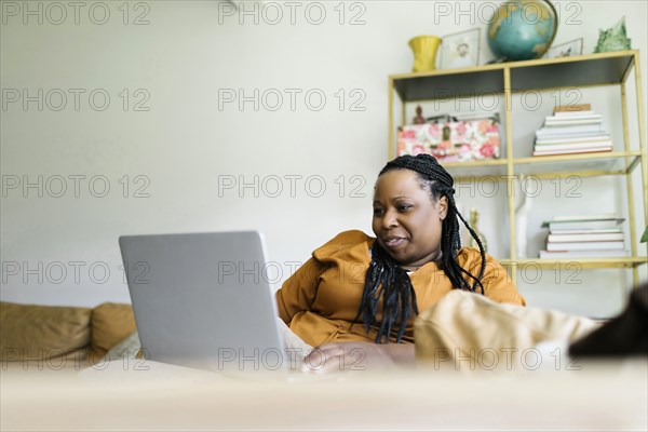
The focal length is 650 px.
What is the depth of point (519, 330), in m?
0.653
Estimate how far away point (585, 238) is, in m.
2.512
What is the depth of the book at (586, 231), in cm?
251.4
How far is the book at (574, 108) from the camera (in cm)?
273.2
